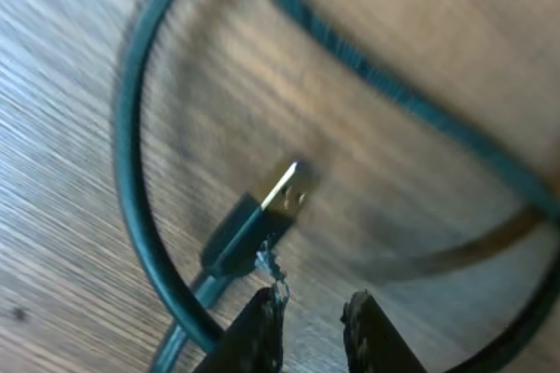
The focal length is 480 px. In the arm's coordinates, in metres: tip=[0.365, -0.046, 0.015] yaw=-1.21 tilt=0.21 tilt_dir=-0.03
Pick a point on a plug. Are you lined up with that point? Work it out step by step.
Plug: at (258, 220)
Spot straight below the gripper: (309, 249)
Error right in the picture ≈ -0.012 m
Error up in the picture ≈ 0.010 m
Picture right, in the arm's axes = (cos(yaw), sin(yaw)) = (cos(-1.21), sin(-1.21)) = (0.353, -0.936)
Picture up, in the arm's axes = (-sin(yaw), cos(yaw)) = (0.936, 0.353)
Move = error right × picture right + error up × picture up = -0.012 × (0.353, -0.936) + 0.010 × (0.936, 0.353) = (0.005, 0.015) m
Goal = tip + move = (0.365, -0.046) + (0.005, 0.015) = (0.370, -0.031) m
Length of the move = √(0.005² + 0.015²) = 0.016 m
Lined up (within 0.02 m)? 0.016 < 0.02, so yes
